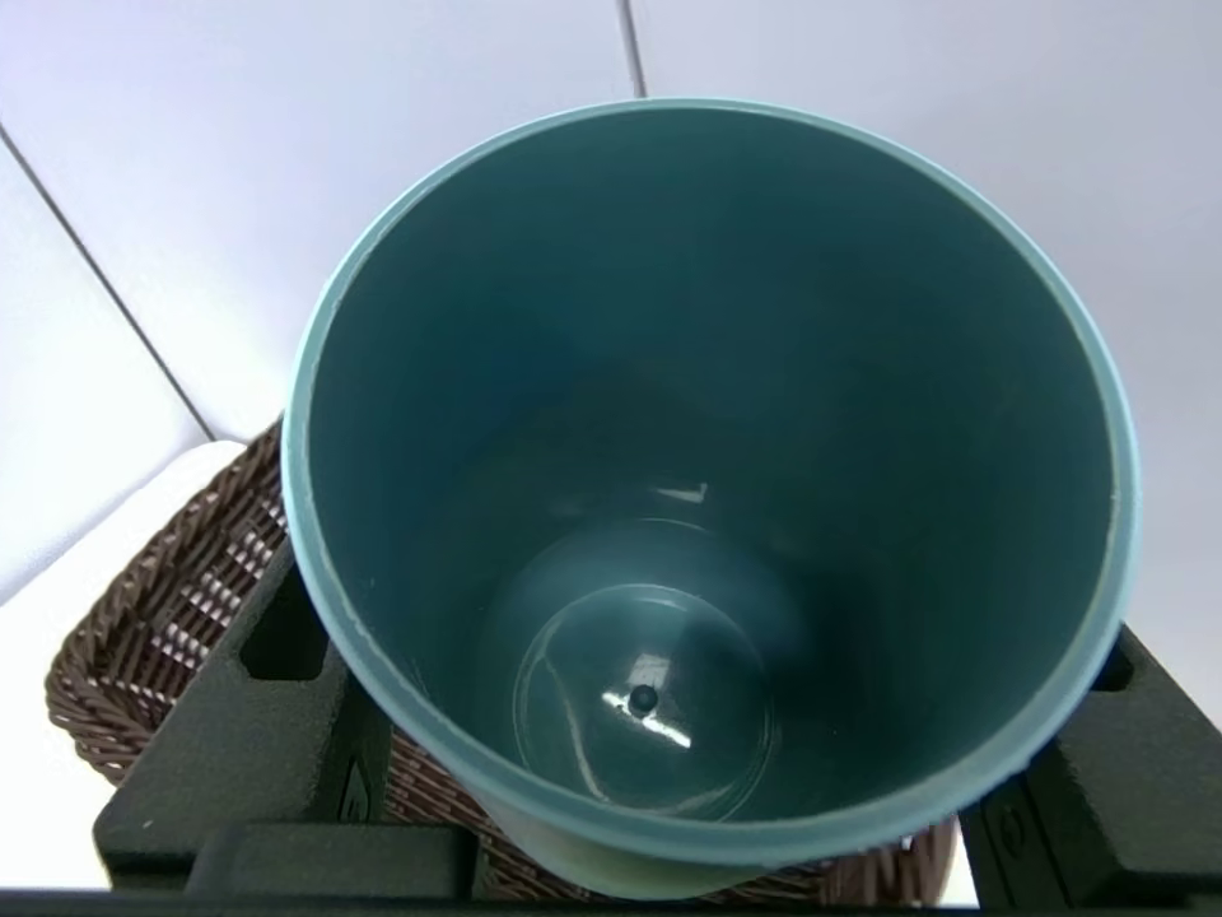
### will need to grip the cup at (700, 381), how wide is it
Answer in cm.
Looks like 7.2 cm.

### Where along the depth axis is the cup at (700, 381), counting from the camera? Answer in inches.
5.0 in or so.

